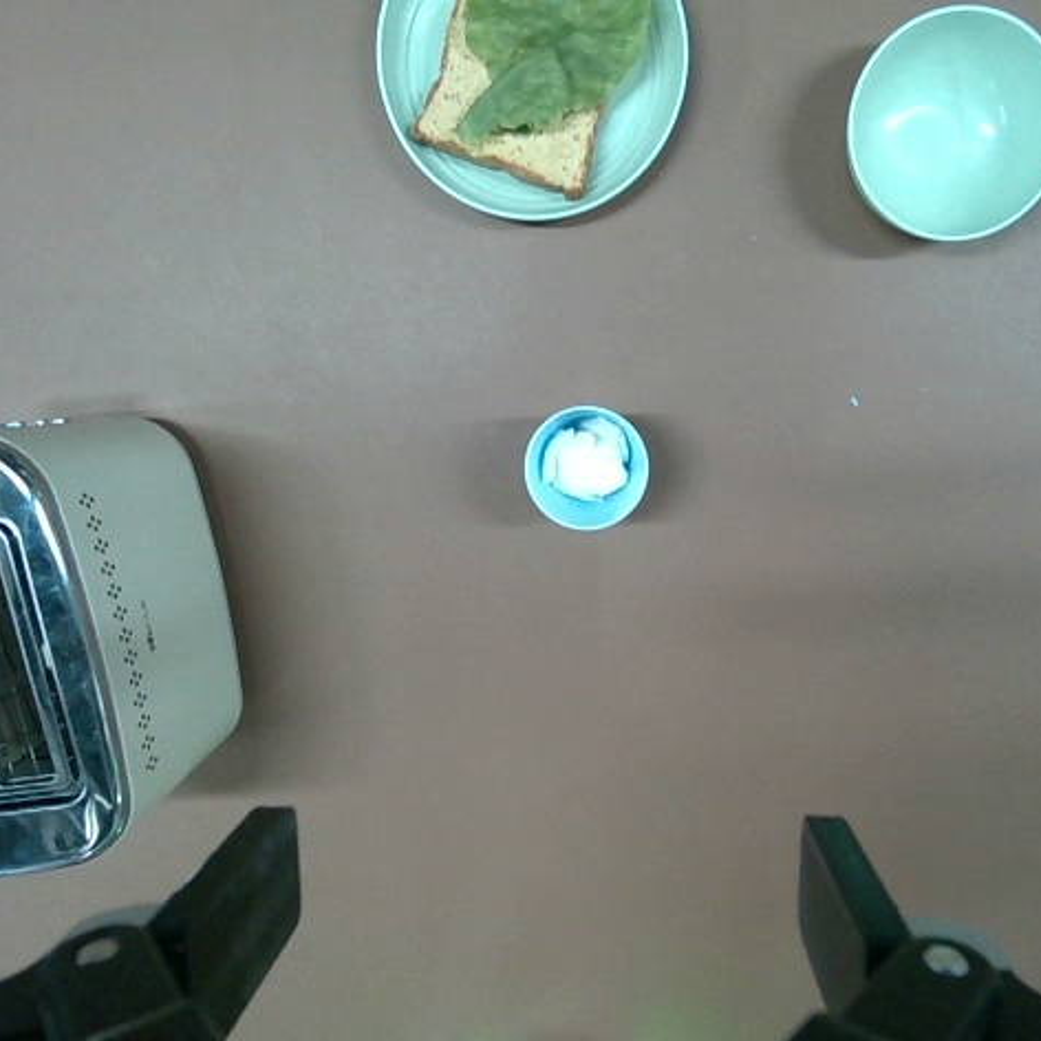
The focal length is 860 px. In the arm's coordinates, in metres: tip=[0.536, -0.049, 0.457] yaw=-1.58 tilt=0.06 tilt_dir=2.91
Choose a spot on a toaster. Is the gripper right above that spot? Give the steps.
Toaster: at (56, 563)
Spot straight below the gripper: (599, 529)
Gap right in the image: about -0.285 m
Gap up in the image: about 0.013 m (as if seen from straight overhead; perspective puts the point's pixel below the landing spot)
Image right, in the arm's axes = (cos(yaw), sin(yaw)) = (cos(-1.58), sin(-1.58)) = (-0.009, -1.000)
Image up, in the arm's axes = (-sin(yaw), cos(yaw)) = (1.000, -0.009)
Move = gap right * image right + gap up * image up = -0.285 * (-0.009, -1.000) + 0.013 * (1.000, -0.009) = (0.016, 0.285) m
Target = tip + move = (0.536, -0.049) + (0.016, 0.285) = (0.552, 0.236) m
Length of the move = sqrt(0.016^2 + 0.285^2) = 0.285 m
Lined up (within 0.02 m)? 0.285 >= 0.02, so no
